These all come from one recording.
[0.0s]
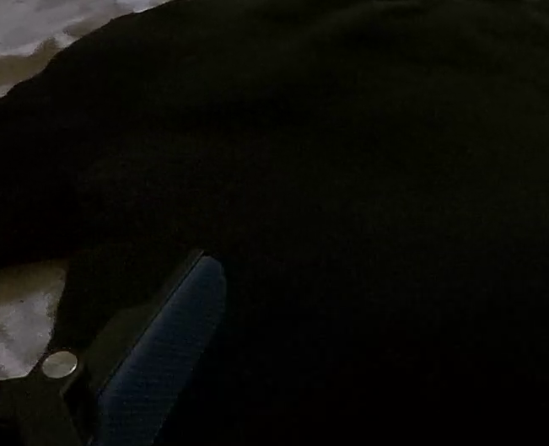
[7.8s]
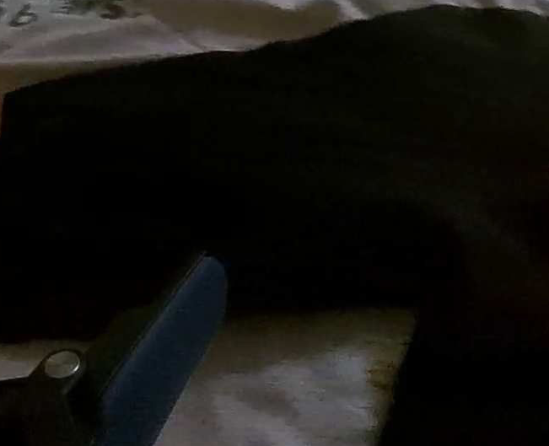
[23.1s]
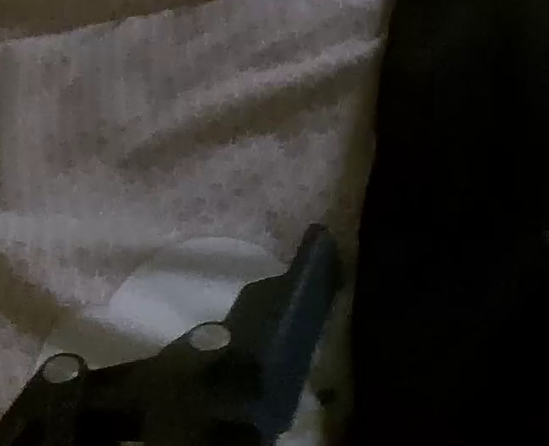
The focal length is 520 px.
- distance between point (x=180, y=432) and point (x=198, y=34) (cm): 11.1
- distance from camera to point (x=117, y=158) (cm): 13.3
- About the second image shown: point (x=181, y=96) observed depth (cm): 23.6
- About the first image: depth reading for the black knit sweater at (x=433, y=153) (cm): 22.5
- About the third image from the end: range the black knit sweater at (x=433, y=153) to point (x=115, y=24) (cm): 22.6
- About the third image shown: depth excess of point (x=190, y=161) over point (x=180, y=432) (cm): 6.2
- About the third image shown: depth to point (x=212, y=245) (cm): 12.6
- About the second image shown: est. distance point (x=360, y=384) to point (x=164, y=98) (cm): 15.0
